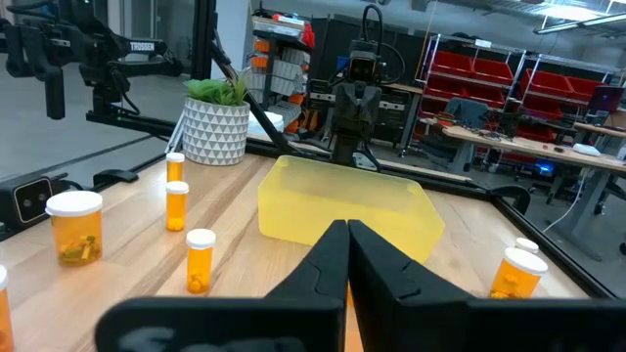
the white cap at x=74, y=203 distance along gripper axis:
18.2 centimetres
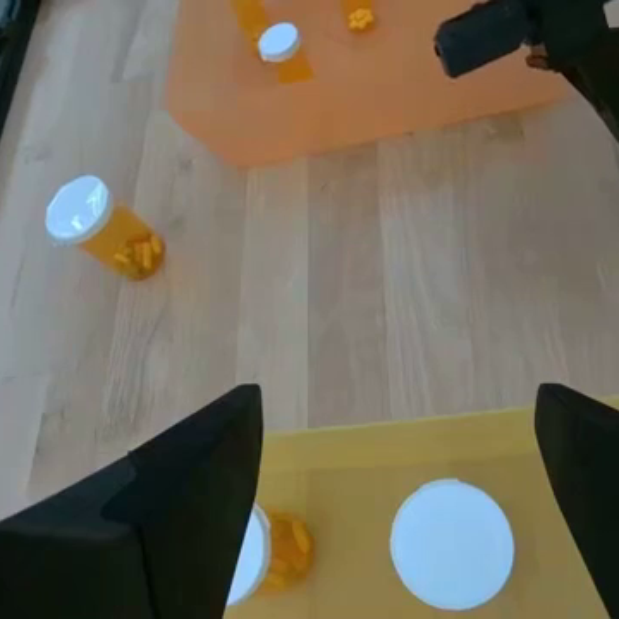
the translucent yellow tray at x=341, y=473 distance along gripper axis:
14.9 centimetres
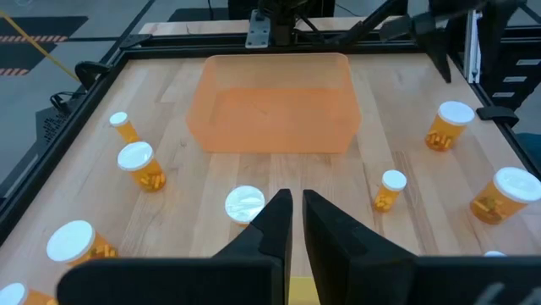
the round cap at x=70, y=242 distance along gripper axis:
13.8 centimetres
